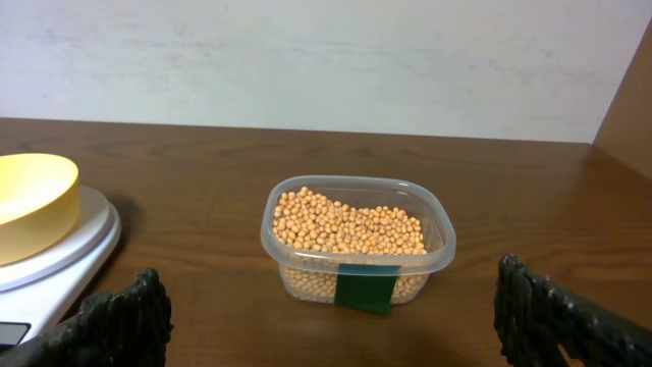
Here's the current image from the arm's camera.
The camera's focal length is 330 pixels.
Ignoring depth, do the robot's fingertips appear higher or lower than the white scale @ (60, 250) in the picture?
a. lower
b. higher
a
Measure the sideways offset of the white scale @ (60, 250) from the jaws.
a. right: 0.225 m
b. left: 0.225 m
b
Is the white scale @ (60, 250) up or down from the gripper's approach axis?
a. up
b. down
b
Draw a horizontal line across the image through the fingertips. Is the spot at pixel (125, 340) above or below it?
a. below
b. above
a
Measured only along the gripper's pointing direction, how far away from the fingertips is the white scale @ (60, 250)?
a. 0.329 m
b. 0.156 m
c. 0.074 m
b
